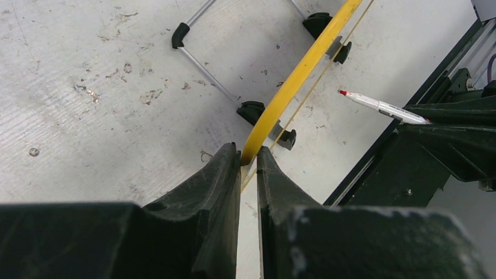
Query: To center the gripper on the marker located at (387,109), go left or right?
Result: right
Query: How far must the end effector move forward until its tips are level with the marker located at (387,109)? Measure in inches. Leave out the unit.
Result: 3.4
